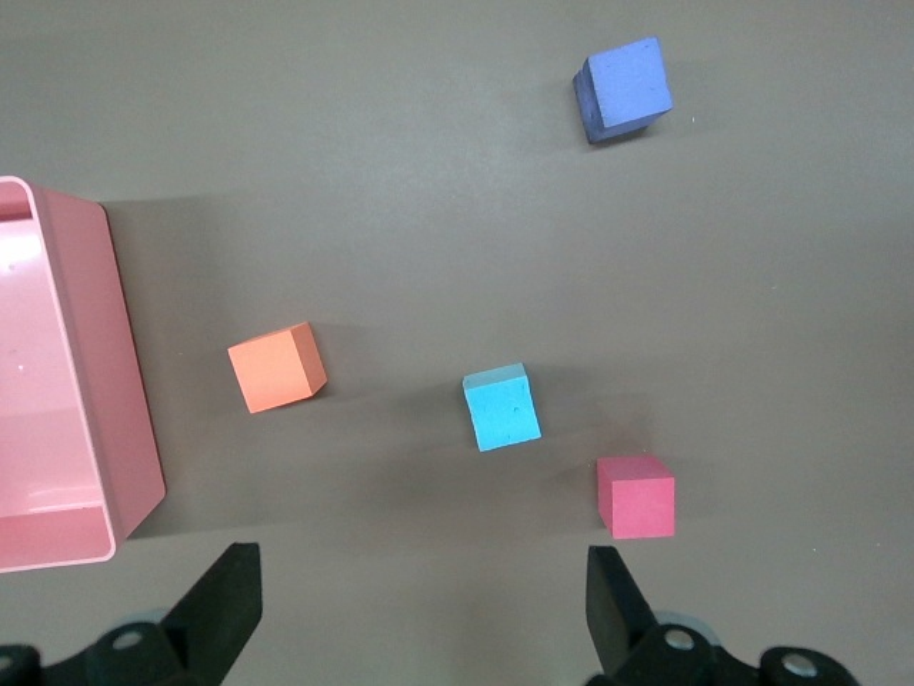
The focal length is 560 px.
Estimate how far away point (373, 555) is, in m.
0.585
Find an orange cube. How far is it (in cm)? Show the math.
Pixel: (277, 365)
Edge pixels: (239, 381), (319, 355)
Apparent span = √((319 − 239)² + (381 − 355)²) = 84 px
Actual span ≈ 7.7 cm
Distance = focal length × actual span ÷ apparent span = 560 × 7.7 ÷ 84 = 51.3 cm
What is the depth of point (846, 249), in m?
0.531
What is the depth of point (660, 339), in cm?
54.6
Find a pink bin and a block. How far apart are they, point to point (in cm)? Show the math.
Pink bin: at (80, 470), depth ≈ 56.5 cm
Block: at (620, 85), depth ≈ 45.0 cm
Gap in the image plane ≈ 62.4 cm
Depth gap = 56.5 − 45.0 = 11.5 cm
Distance = √(gap in the image plane² + depth gap²) = √(62.4² + 11.5²) = 63.5 cm
